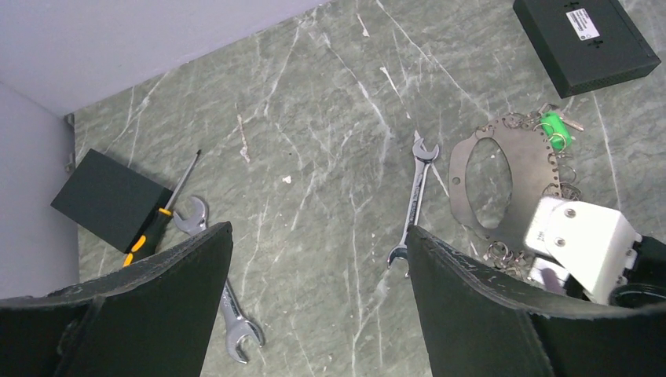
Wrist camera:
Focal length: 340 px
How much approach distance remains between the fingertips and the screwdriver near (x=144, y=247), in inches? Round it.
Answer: Approximately 5 in.
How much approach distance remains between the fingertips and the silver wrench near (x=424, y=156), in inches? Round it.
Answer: Approximately 9 in.
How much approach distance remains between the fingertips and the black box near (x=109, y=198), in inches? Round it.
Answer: Approximately 8 in.
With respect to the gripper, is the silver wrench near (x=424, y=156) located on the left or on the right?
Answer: Right.
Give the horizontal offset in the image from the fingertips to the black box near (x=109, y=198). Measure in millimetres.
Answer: Left 307 mm.
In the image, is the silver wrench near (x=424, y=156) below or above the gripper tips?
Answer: Above.
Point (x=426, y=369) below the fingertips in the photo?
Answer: Yes.
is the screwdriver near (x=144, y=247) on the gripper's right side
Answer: No.
